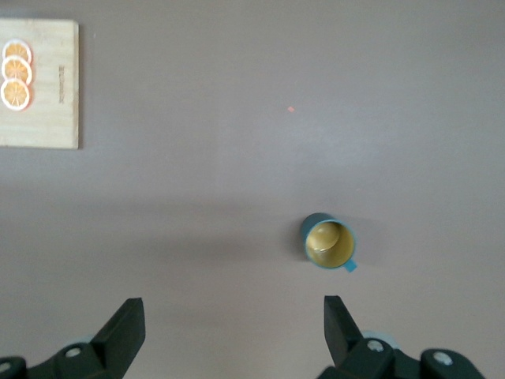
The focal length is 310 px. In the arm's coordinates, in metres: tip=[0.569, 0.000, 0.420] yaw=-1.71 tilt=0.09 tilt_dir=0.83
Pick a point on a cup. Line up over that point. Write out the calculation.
Cup: pixel (329, 242)
Spot straight below the gripper: (264, 208)
Error right in the image: about 0.123 m
Error up in the image: about -0.067 m
Image right, in the arm's axes = (cos(yaw), sin(yaw)) = (cos(-1.71), sin(-1.71)) = (-0.139, -0.990)
Image up, in the arm's axes = (-sin(yaw), cos(yaw)) = (0.990, -0.139)
Move = error right * image right + error up * image up = 0.123 * (-0.139, -0.990) + (-0.067) * (0.990, -0.139) = (-0.083, -0.112) m
New position = tip + move = (0.569, 0.000) + (-0.083, -0.112) = (0.486, -0.112) m
Distance to move = sqrt((-0.083)^2 + (-0.112)^2) = 0.139 m
Lined up before the move (within 0.02 m)? 0.139 >= 0.02, so no
